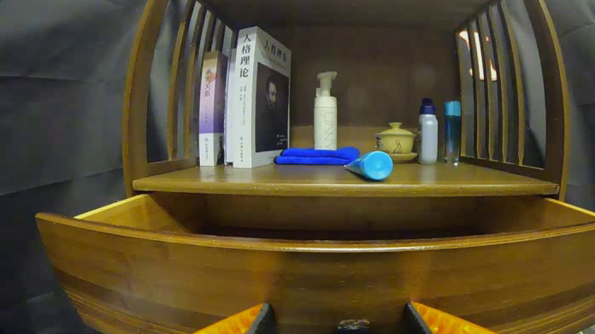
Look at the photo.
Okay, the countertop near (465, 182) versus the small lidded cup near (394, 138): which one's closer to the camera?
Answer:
the countertop
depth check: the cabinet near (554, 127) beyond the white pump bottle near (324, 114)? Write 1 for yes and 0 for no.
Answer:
0
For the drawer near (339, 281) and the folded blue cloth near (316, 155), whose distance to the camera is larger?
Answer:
the folded blue cloth
